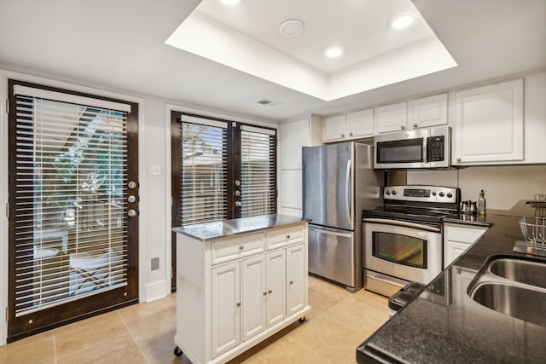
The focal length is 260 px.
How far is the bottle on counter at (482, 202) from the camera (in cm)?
258.6
